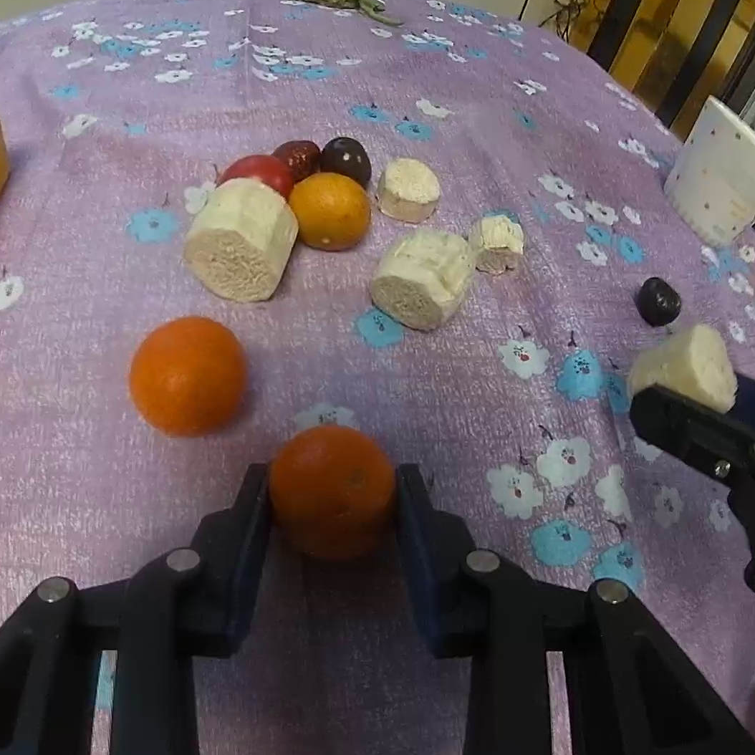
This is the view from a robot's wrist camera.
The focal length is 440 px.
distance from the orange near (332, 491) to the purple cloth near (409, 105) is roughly 10 inches
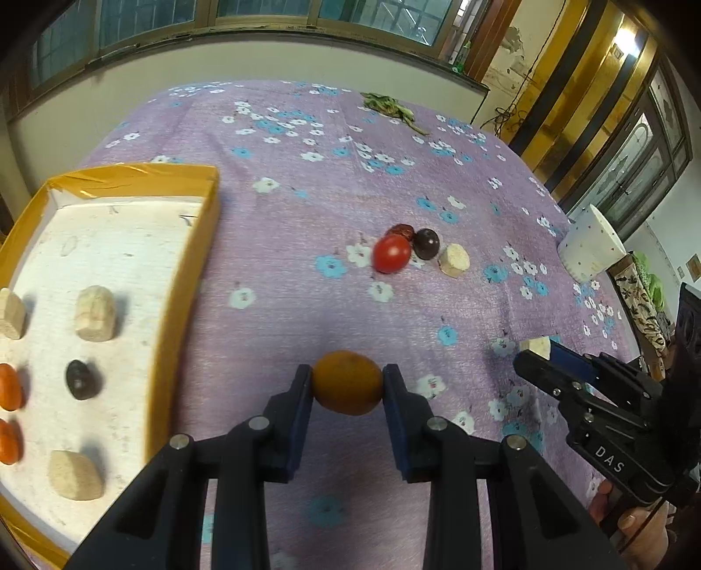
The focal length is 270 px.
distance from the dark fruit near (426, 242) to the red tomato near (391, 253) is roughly 2 inches
